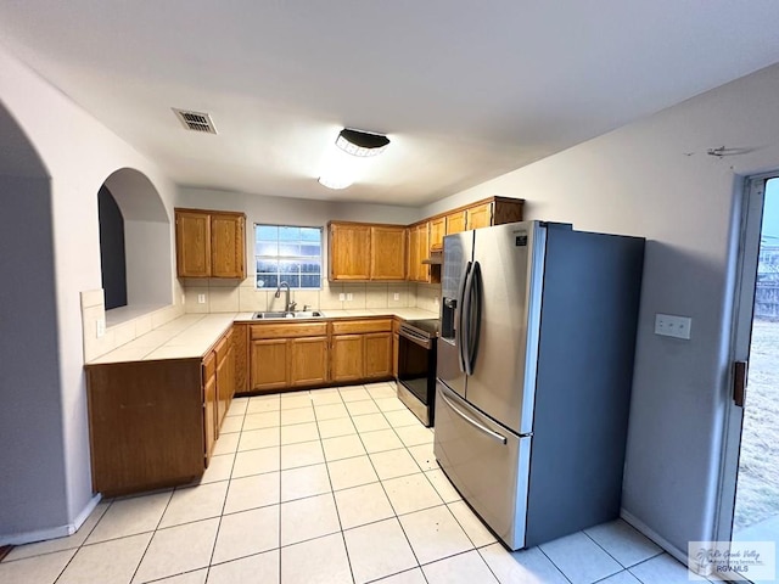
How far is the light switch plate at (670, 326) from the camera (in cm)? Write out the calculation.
Endpoints: (654, 324), (691, 328)
Actual size ≈ 20.3 cm
Size in pixels = √((691 - 654)² + (328 - 324)²) = 37 px
Focal length ≈ 330 px
Depth = focal length × actual size / size in pixels = 330 × 20.3 / 37 = 181.1 cm
